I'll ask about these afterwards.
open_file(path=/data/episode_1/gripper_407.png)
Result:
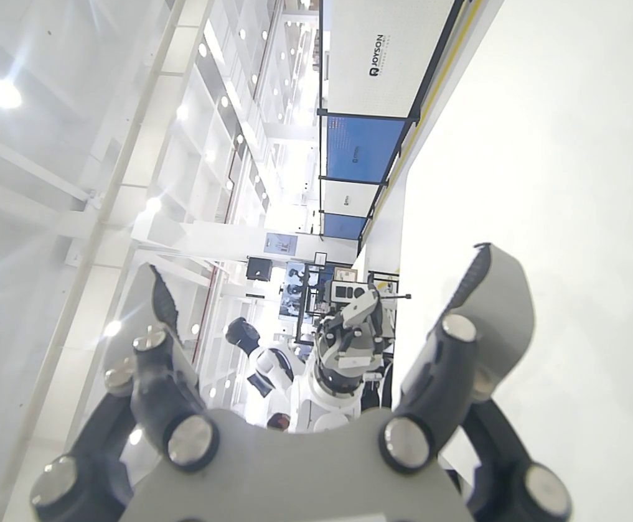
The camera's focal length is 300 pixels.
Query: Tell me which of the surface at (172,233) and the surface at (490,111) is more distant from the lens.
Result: surface at (172,233)
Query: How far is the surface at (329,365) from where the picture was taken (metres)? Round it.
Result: 0.3
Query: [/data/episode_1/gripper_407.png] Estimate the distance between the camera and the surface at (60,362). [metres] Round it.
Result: 5.0
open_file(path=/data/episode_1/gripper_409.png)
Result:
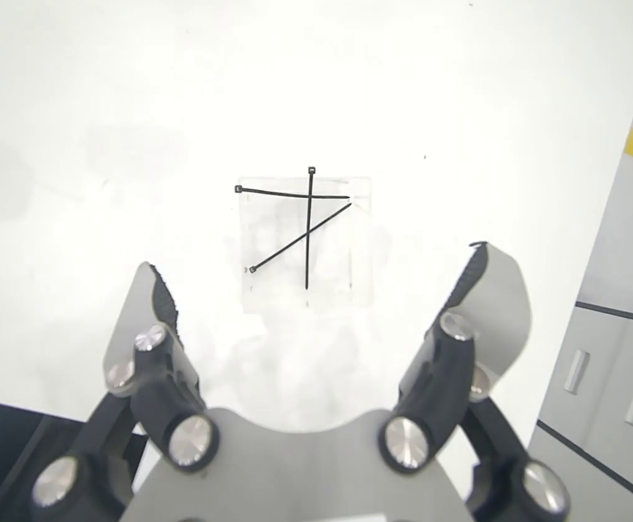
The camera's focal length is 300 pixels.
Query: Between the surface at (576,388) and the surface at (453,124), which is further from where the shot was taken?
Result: surface at (576,388)
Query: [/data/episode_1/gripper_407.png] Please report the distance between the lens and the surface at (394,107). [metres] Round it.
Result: 2.8
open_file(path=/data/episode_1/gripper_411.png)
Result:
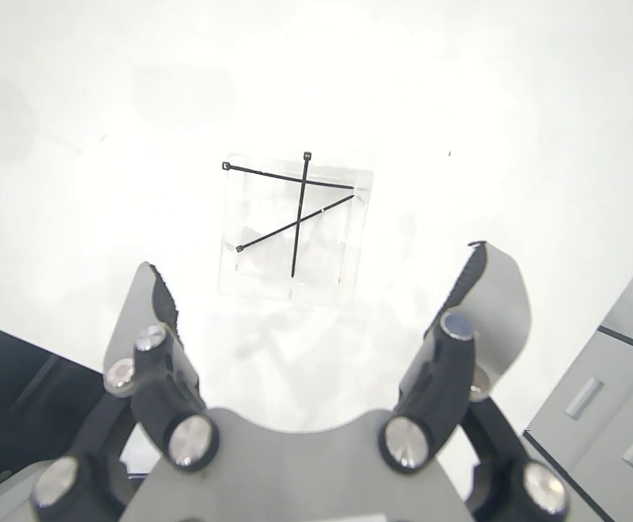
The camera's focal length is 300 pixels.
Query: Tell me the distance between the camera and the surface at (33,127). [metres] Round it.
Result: 0.2
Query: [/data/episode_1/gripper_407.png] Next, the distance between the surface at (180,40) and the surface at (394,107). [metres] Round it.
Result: 6.3
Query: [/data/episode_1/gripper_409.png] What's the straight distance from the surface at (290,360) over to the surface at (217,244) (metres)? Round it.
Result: 0.1
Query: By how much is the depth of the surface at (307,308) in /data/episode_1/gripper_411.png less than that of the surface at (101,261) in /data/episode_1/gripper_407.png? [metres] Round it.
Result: 5.2
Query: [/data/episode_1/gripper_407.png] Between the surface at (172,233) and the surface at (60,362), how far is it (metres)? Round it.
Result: 3.1
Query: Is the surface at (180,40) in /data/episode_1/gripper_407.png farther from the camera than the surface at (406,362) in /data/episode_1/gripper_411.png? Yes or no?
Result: yes
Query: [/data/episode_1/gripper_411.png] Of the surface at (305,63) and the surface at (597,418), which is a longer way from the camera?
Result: surface at (597,418)
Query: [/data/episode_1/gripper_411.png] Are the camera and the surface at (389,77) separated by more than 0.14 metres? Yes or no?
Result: yes
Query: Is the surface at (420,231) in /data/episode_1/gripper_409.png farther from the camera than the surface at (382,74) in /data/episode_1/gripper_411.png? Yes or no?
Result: yes
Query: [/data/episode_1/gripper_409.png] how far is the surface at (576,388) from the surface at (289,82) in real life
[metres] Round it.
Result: 1.0
